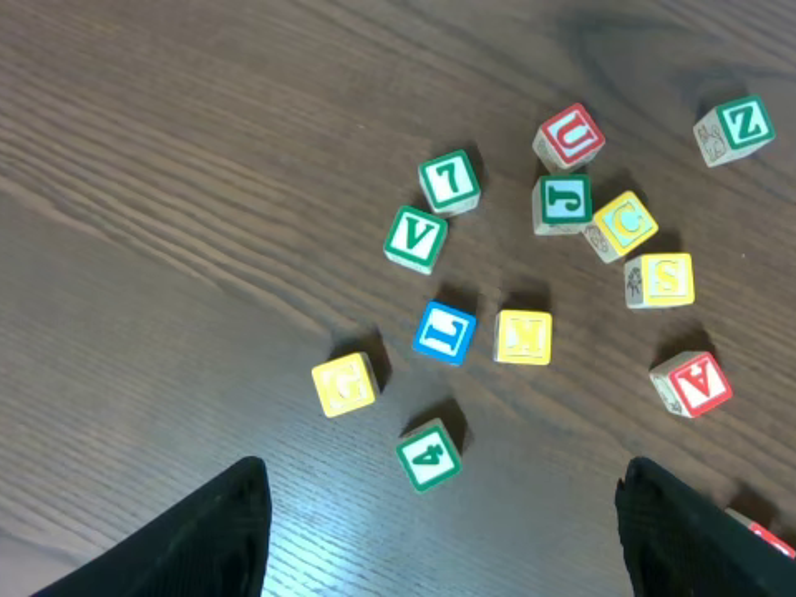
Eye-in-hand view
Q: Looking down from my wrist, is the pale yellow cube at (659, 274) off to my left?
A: no
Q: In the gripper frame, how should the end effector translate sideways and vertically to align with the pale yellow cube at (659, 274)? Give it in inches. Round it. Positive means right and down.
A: 5, 2
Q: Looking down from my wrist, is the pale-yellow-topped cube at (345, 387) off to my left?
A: yes
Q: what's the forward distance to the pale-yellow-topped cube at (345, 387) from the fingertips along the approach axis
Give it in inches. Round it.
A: 7
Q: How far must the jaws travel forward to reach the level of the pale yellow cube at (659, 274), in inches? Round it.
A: 9
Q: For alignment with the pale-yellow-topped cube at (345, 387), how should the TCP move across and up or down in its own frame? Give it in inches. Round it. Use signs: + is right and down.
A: -2, 4
